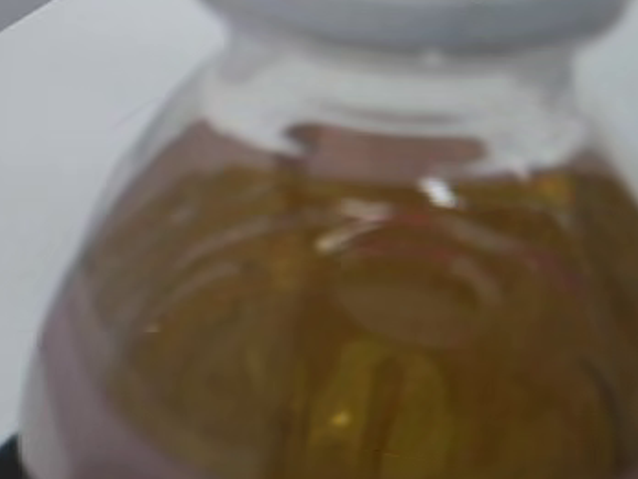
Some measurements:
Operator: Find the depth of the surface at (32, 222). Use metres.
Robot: The surface at (32, 222) sits 0.367 metres from the camera.
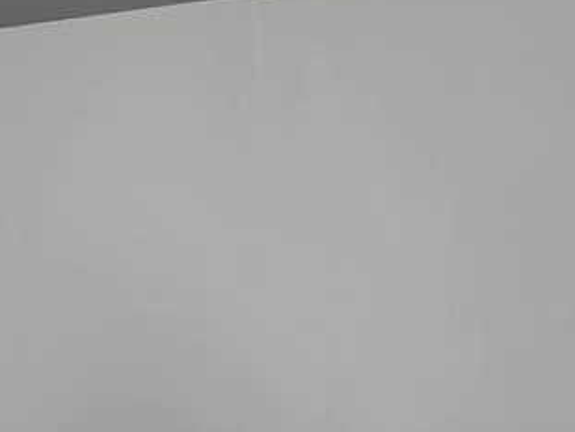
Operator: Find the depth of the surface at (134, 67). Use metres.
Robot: The surface at (134, 67) sits 0.665 metres from the camera.
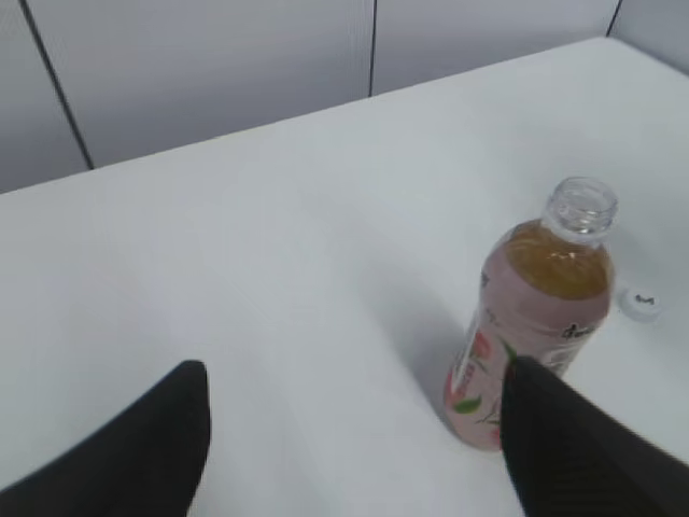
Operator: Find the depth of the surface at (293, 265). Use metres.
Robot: The surface at (293, 265) sits 0.452 metres from the camera.
